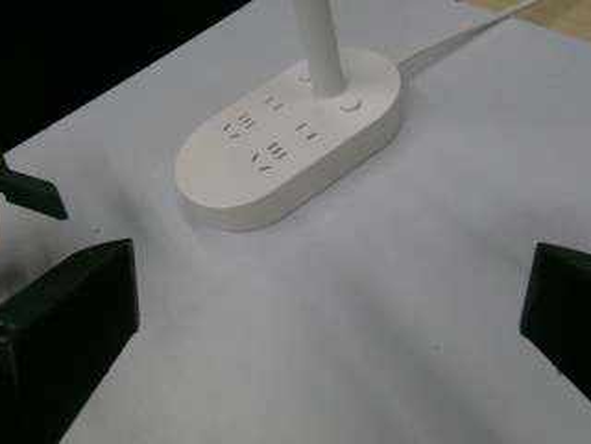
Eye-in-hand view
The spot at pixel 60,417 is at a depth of seven centimetres.
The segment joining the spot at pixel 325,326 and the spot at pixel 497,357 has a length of nine centimetres.
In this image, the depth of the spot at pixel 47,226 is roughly thirty-three centimetres.
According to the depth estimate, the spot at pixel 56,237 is thirty-two centimetres from the camera.
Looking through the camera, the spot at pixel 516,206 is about twenty-four centimetres away.
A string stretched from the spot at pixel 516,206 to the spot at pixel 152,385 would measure twenty-four centimetres.
